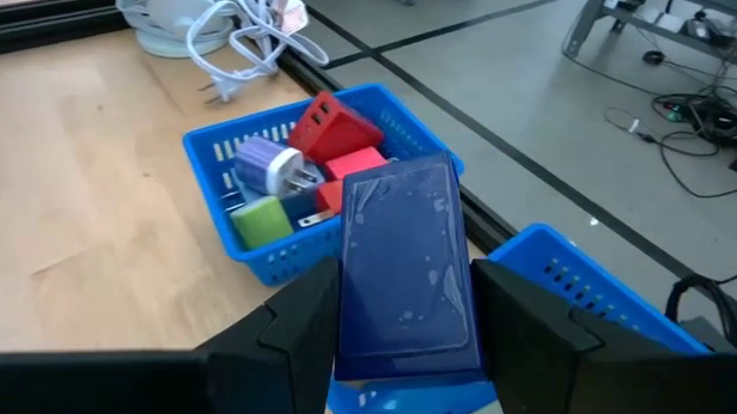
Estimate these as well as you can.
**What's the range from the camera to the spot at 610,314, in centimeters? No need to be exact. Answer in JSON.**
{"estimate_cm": 20}

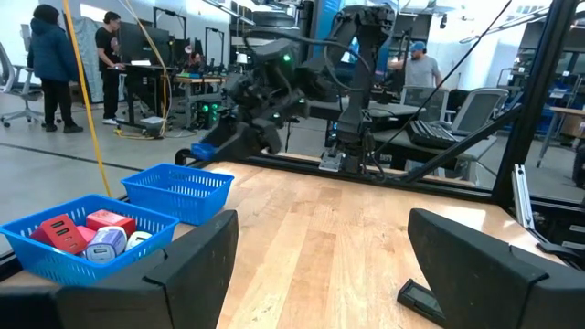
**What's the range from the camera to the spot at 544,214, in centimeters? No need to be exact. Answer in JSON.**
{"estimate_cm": 67}

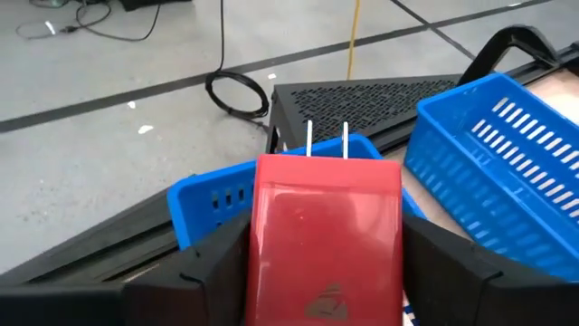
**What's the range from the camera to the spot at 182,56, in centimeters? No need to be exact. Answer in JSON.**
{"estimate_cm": 160}

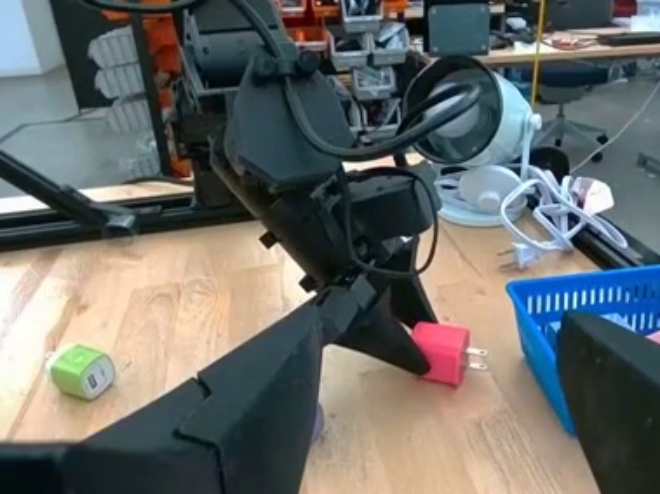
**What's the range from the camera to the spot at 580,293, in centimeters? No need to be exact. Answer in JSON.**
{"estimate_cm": 41}

